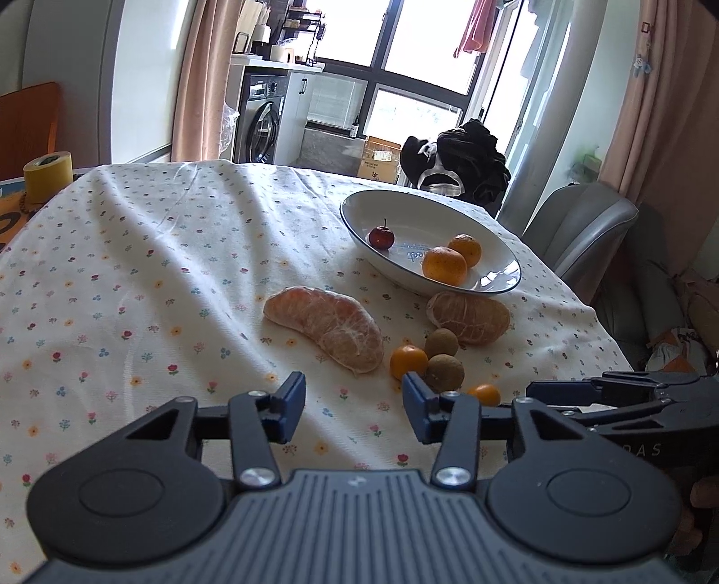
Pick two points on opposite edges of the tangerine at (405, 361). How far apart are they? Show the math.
Real size ~ 2.6 cm
Edges: (389, 364), (427, 358)
Size in pixels = sqrt((427 - 389)**2 + (364 - 358)**2) = 38 px
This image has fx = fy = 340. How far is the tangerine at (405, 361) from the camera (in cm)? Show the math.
Depth = focal length * real size / size in pixels = 340 * 2.6 / 38 = 23.3 cm
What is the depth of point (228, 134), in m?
1.310
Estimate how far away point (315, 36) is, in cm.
207.5
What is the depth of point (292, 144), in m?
2.426
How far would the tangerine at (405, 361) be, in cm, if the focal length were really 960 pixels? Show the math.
Depth = focal length * real size / size in pixels = 960 * 2.6 / 38 = 65.7 cm
